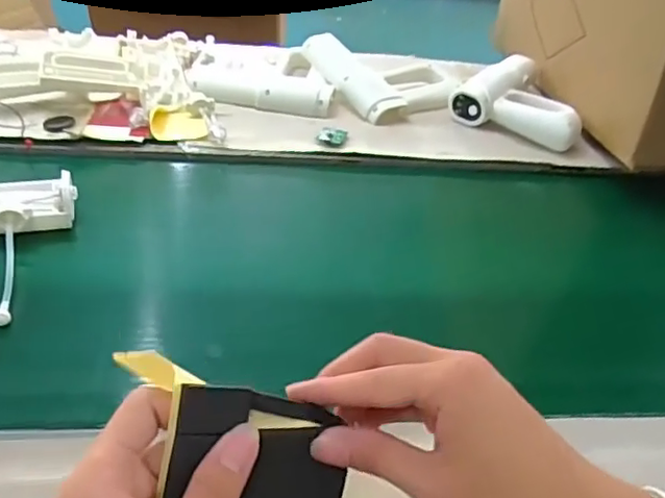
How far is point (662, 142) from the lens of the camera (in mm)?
753

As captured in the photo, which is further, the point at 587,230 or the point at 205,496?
the point at 587,230

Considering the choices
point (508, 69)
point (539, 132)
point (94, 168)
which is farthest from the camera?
point (508, 69)

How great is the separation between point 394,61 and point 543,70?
0.238 metres

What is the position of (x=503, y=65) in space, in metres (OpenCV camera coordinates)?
(0.269, -0.289, 0.963)

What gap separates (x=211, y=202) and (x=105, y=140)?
0.148 metres

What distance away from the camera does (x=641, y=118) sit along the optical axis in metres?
0.749

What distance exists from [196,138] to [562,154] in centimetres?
48.8

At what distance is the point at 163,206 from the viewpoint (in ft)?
2.580

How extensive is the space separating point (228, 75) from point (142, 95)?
0.442ft

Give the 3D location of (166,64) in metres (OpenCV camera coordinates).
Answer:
(-0.242, -0.269, 0.893)

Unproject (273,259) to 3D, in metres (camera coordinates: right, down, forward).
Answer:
(-0.081, 0.015, 0.840)

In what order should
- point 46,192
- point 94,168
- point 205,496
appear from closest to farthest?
1. point 205,496
2. point 46,192
3. point 94,168

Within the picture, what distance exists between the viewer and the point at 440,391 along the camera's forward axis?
10.87 inches

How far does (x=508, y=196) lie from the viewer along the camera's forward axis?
2.959 ft

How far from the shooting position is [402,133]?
2.827 feet

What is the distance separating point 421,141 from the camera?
0.840 metres

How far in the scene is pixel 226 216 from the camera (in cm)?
81.0

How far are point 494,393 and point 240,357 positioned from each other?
60.2 cm

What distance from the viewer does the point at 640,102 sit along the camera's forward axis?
2.460 feet

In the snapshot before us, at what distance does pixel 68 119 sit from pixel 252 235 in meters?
0.277

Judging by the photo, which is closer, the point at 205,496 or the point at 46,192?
the point at 205,496

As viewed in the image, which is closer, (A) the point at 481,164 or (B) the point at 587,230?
(A) the point at 481,164
